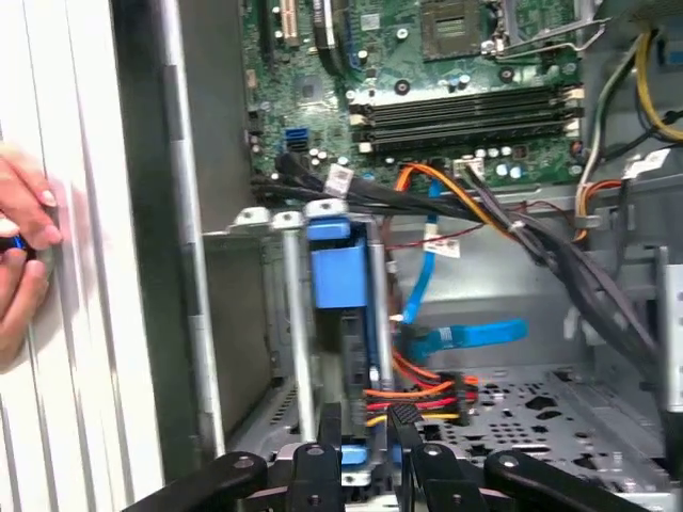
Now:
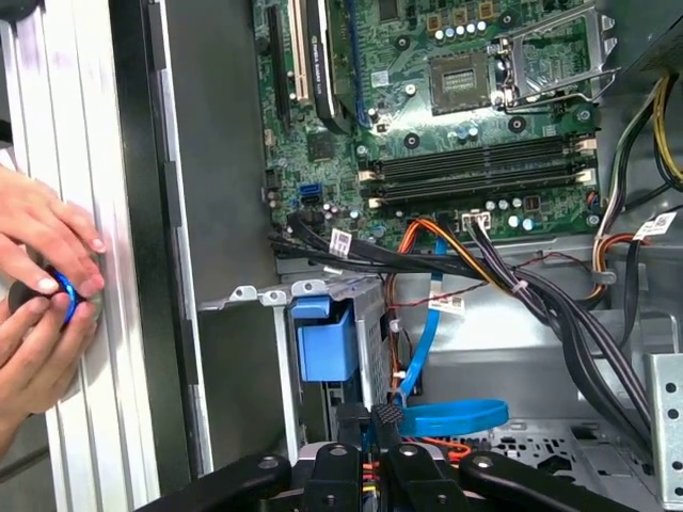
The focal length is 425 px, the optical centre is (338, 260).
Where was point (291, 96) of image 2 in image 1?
[277, 34]
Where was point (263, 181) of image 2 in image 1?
[246, 124]
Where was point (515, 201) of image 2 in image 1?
[505, 149]
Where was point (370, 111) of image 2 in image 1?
[361, 54]
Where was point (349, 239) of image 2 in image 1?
[348, 176]
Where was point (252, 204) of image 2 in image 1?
[235, 147]
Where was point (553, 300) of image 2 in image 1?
[548, 238]
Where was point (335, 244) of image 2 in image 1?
[333, 182]
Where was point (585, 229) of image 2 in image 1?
[567, 179]
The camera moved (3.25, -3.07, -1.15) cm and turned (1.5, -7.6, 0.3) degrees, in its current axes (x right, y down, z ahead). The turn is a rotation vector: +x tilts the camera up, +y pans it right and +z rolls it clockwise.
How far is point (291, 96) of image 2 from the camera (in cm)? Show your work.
Match in image 1: (277, 34)
Lens distortion: small
Without the rotation = (277, 34) rotated by (-1.5, 7.6, -0.3) degrees = (333, 50)
Disparity in y = 50 - 96 = -46 px
Pixels from centre = 50 - 260 = -210 px
Depth = (focal length * move down - pixels from centre * move ahead) / disparity = (425 * (-3.07) - (-210) * (-1.15)) / (-46) = (-1304.75 - 241.5) / (-46) = -1546.25 / (-46) = 33.6 cm
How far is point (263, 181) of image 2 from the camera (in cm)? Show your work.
Match in image 1: (246, 124)
Lens distortion: small
Without the rotation = (246, 124) rotated by (-1.5, 7.6, -0.3) degrees = (304, 139)
Disparity in y = 139 - 181 = -42 px
Pixels from centre = 139 - 260 = -121 px
Depth = (focal length * move down - pixels from centre * move ahead) / disparity = (425 * (-3.07) - (-121) * (-1.15)) / (-42) = (-1304.75 - 139.15) / (-42) = -1443.9 / (-42) = 34.4 cm
